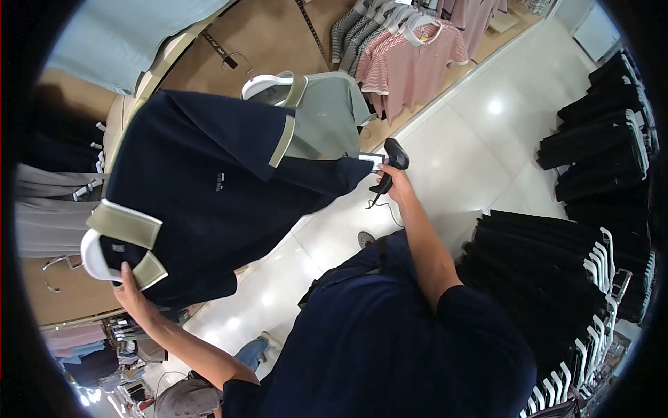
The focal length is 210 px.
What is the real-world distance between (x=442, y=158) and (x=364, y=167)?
107.9 cm

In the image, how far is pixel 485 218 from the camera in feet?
3.912

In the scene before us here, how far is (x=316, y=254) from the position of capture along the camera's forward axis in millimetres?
1761

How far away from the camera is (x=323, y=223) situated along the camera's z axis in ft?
5.227

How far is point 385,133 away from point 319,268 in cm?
126.6

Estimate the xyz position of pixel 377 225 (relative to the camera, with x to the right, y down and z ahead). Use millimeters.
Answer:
(260, 153, 1457)

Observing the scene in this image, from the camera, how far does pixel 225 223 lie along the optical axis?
416 millimetres

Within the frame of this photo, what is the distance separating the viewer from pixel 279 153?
0.310 metres

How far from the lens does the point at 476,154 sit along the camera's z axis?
138.3 centimetres

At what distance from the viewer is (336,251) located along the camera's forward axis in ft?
5.508

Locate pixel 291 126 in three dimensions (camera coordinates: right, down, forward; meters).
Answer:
(-0.077, -0.122, 0.314)

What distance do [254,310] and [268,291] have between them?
0.301 meters

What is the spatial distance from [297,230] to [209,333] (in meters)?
2.053

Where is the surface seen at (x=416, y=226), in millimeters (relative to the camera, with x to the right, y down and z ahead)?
(188, 56, 497)

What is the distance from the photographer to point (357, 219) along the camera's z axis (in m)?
1.503

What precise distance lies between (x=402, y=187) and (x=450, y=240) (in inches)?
42.51

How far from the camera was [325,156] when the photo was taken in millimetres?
1147

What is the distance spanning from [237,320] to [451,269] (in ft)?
7.739
